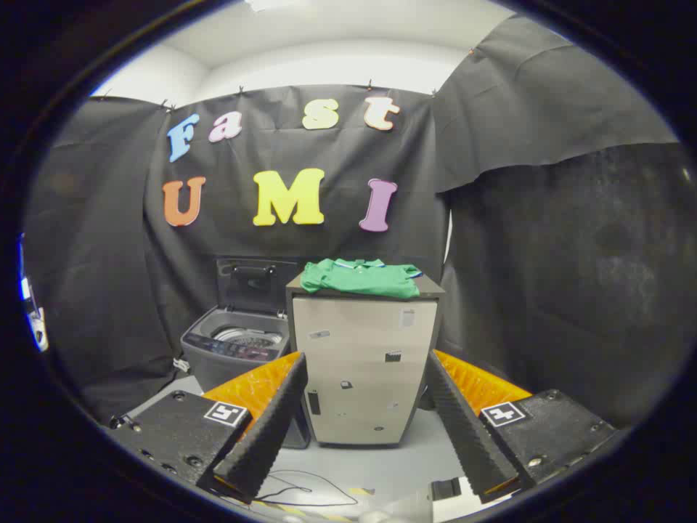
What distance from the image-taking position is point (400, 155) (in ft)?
3.412

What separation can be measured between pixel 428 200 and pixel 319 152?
0.608 meters

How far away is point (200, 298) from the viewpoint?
1.159 metres

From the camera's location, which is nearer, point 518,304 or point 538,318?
point 538,318

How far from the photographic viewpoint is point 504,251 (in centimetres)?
68.0

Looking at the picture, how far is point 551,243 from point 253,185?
1.265m

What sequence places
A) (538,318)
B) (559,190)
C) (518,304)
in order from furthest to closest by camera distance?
1. (518,304)
2. (538,318)
3. (559,190)

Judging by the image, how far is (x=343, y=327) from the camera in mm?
553

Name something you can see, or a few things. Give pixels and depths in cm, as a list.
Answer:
- green shirt (361, 276): 62.7 cm
- washing machine (235, 347): 62.5 cm
- cabinet (364, 362): 57.8 cm

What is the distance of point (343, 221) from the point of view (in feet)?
3.649

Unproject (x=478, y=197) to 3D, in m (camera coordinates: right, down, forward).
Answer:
(0.512, -0.296, 0.800)

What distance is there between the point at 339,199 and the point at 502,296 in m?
0.865

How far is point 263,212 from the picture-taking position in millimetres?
1082

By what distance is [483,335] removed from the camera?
0.809m

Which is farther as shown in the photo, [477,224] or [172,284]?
[172,284]

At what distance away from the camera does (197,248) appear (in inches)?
43.35

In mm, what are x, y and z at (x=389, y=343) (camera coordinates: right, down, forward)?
(102, 240, 560)

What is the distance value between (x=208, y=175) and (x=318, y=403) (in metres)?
1.322
